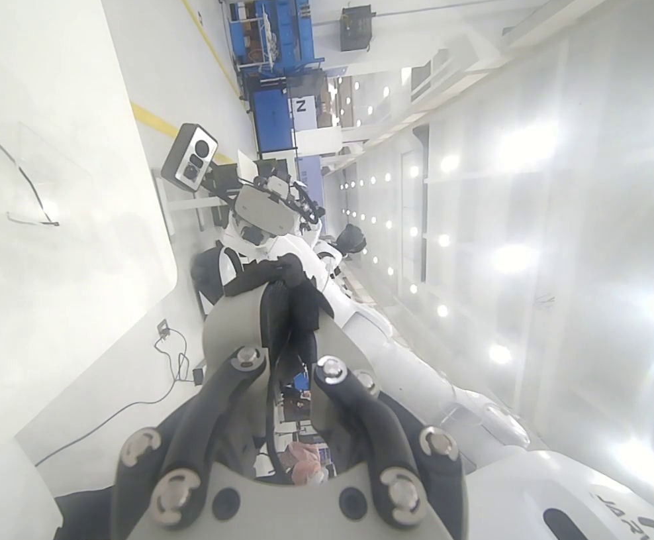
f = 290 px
The range from the camera to the loose thin dark strip at pixel (21, 175) is 29 cm.
The estimated depth of the surface at (619, 405) from the camera is 381 cm.
The surface at (455, 32) is at a depth of 510 cm.
